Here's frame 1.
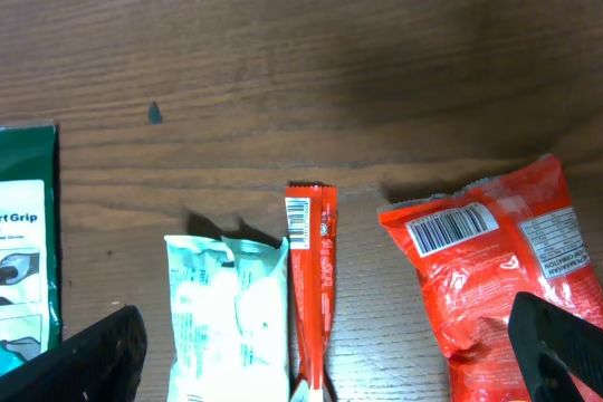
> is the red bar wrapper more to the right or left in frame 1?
Right
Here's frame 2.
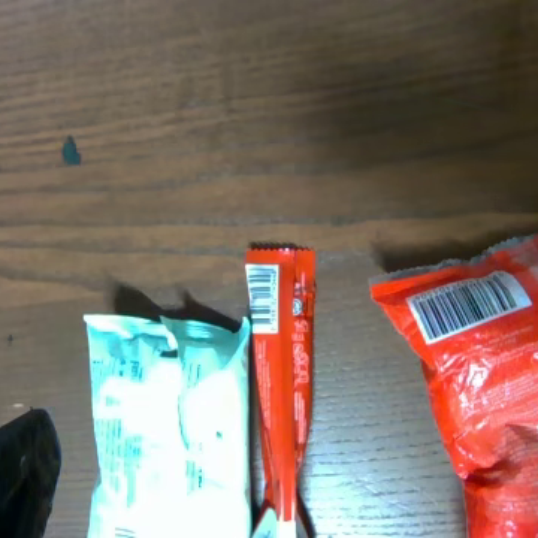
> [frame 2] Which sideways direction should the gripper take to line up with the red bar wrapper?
Right
